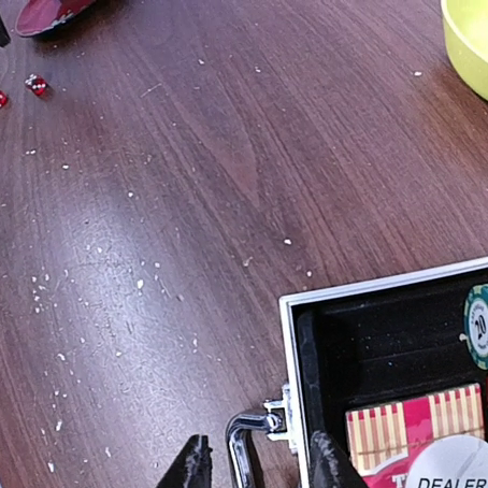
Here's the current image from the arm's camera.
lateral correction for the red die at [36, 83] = left
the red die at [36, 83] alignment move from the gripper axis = 209 mm left, 126 mm up
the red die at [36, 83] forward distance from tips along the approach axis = 255 mm
